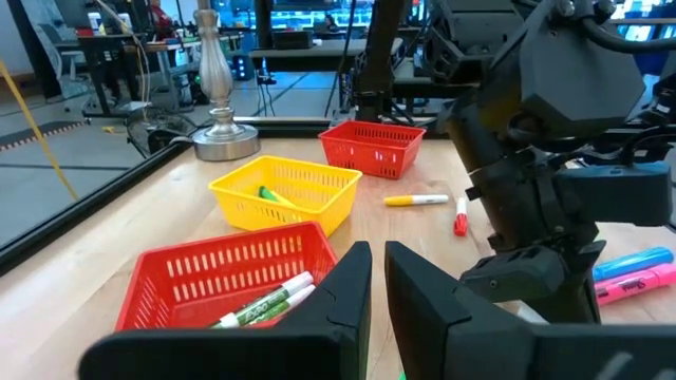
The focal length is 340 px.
- If the pink marker near (618, 288) were spun around to face directly away from the green marker near (238, 318), which side of the picture would it be facing, right or left?
- Right.
- Is the green marker near (238, 318) the wrong answer to 'which is more to the right in this image, the green marker near (238, 318) or the pink marker near (618, 288)?'
- Yes.
